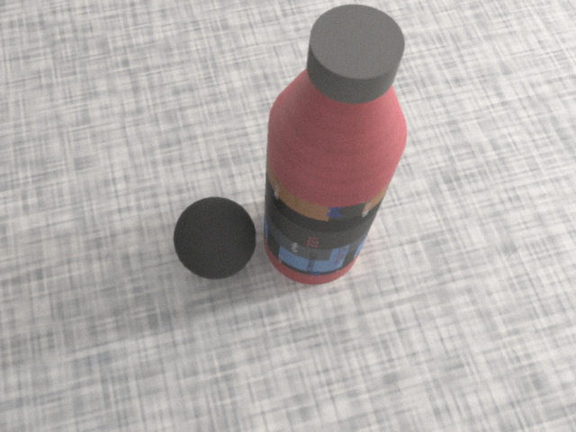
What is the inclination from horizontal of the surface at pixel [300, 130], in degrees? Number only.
66
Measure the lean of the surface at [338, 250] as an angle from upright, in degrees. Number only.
0
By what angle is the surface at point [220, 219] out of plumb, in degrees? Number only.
80
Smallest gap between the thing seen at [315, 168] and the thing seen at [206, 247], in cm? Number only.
0.5
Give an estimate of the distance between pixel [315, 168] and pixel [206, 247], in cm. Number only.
9.1
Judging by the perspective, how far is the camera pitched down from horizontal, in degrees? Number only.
65
